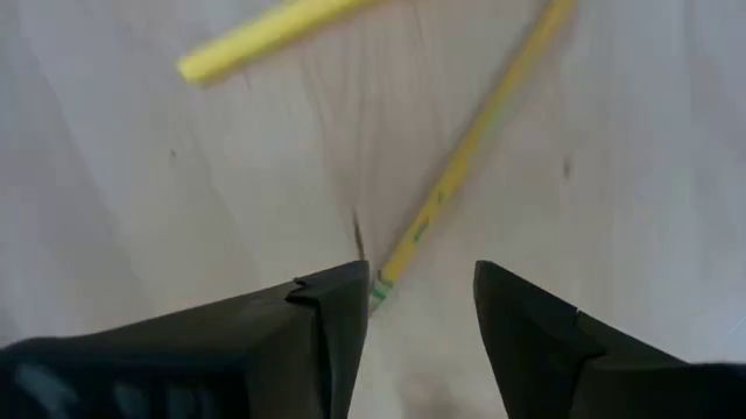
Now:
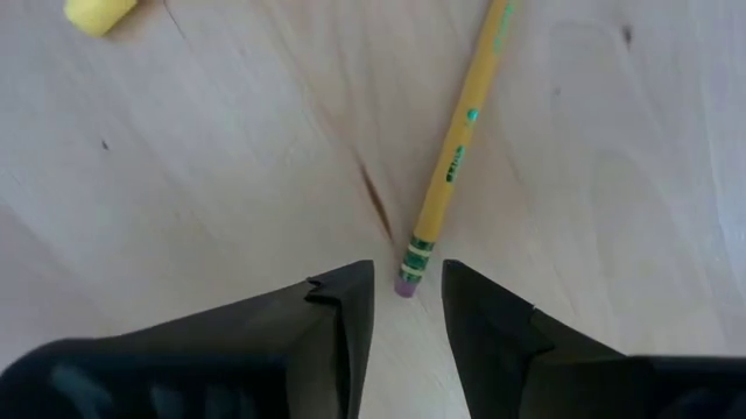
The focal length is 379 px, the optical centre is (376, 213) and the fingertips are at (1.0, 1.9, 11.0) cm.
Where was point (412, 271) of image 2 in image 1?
[374, 299]
